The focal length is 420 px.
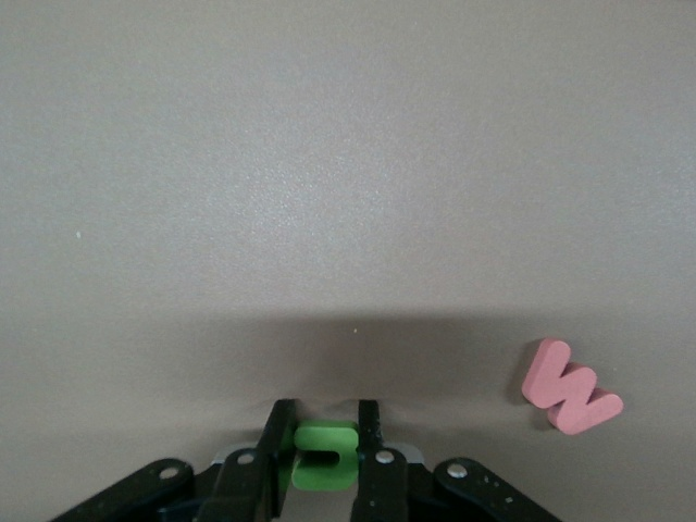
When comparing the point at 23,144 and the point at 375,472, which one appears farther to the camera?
the point at 23,144

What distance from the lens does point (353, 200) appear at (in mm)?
158

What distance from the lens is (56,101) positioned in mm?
156

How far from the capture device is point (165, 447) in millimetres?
157

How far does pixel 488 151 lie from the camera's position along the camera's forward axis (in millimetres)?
159

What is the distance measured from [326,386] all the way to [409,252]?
0.06 m

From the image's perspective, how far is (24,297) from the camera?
156 millimetres

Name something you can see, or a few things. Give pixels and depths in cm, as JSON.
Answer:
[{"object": "green letter", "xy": [323, 455], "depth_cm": 15.7}]

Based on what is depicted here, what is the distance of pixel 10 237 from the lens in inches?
6.14

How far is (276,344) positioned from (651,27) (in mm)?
186

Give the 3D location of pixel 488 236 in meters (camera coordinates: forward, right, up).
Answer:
(0.159, 0.052, 0.011)

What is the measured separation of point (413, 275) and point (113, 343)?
115 millimetres

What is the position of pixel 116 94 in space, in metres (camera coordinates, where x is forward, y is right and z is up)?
(0.156, -0.088, 0.064)

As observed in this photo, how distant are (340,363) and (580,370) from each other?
0.09 meters

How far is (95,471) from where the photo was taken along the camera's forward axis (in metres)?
0.16

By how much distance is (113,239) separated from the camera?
0.514 feet

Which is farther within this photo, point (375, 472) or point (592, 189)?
point (592, 189)
